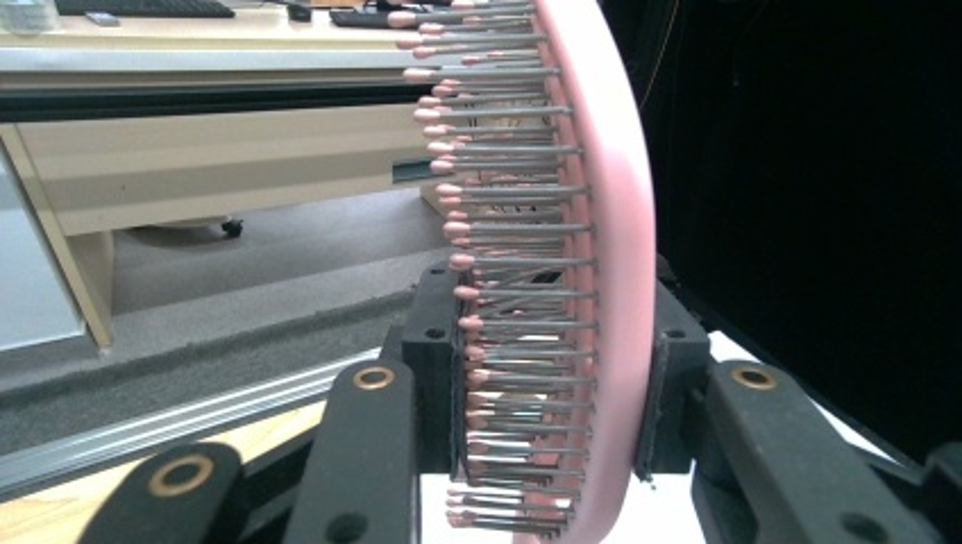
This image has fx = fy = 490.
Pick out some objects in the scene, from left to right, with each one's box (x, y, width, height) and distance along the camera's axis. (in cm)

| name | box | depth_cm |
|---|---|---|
| beige desk | [0, 7, 424, 340] | 106.7 |
| black curtain | [606, 0, 356, 460] | 114.0 |

